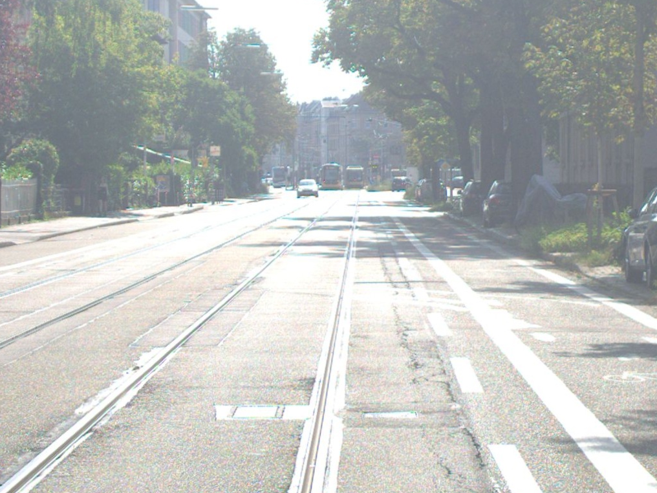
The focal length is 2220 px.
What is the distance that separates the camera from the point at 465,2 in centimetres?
6262

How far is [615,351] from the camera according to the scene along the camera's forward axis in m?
21.5

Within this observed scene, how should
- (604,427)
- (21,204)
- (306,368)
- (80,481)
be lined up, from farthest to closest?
(21,204), (306,368), (604,427), (80,481)

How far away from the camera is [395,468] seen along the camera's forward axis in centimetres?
1237

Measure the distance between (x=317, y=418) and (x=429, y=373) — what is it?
143 inches

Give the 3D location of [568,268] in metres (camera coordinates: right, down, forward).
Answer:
(4.50, 0.40, 41.58)

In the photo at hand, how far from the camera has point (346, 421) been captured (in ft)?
48.8

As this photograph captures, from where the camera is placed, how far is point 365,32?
79519 mm

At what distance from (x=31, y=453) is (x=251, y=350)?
8.22 metres

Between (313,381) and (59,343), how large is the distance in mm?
4927

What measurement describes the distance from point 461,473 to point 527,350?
9.13 meters

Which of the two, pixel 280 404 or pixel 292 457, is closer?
pixel 292 457

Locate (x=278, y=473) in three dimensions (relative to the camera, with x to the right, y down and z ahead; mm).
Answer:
(-277, 1238, 12205)

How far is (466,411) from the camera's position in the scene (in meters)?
15.6

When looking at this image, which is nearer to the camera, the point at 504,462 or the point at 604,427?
the point at 504,462

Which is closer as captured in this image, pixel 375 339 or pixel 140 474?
pixel 140 474

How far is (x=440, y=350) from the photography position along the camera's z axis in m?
21.2

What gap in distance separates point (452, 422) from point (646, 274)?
56.7ft

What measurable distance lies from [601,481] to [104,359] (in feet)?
29.6

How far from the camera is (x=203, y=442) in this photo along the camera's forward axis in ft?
44.8

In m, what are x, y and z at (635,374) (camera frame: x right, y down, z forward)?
(2.61, 1.09, 18.88)

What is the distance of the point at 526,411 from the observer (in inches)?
614

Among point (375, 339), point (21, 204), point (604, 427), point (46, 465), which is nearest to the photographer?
point (46, 465)
